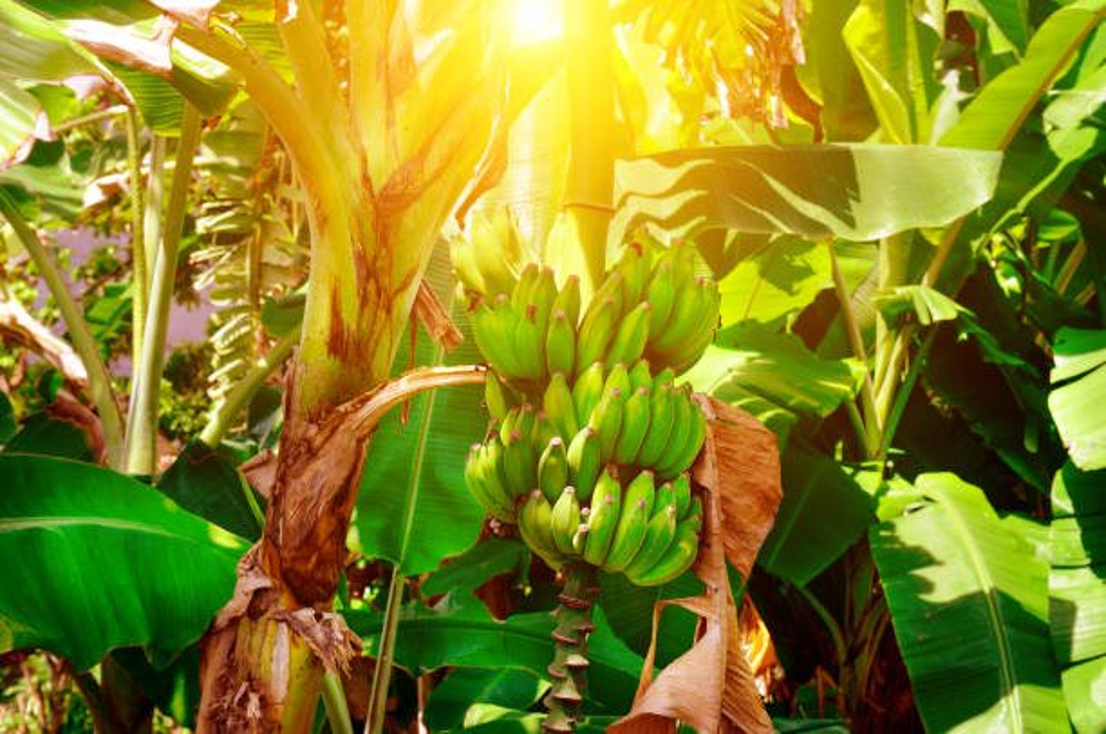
> The green banana at (631,521) or the banana stem at (161,308): which one is nearer the camera? Use a full sentence.
In the depth comparison of the green banana at (631,521) and the banana stem at (161,308), the closer one is the green banana.
> Which is at less depth: the green banana leaf at (801,188) or the banana bunch at (597,411)? Use a full sentence.
Of the green banana leaf at (801,188) and the banana bunch at (597,411), the shallower in depth is the banana bunch.
> How do the banana plant trunk at (308,489) and the spot at (716,185) compare, which is closer to the camera? Use a full sentence.
The banana plant trunk at (308,489) and the spot at (716,185) differ in depth, and the closer of them is the banana plant trunk at (308,489).
> Which is further off, the dried brown leaf at (745,481) or the spot at (890,0)? Use a full sentence.
Between the spot at (890,0) and the dried brown leaf at (745,481), the one that lies farther from the camera is the spot at (890,0).
> What depth does the camera see the spot at (326,507) at in meters? Roughly is fine. Use a full sentence.
Seen from the camera, the spot at (326,507) lies at a depth of 1.8 m.
> Between the green banana at (631,521) and the green banana leaf at (801,188), what's the distance in meters? Roughly is fine. Use a full sentence.
The distance from the green banana at (631,521) to the green banana leaf at (801,188) is 0.9 m.
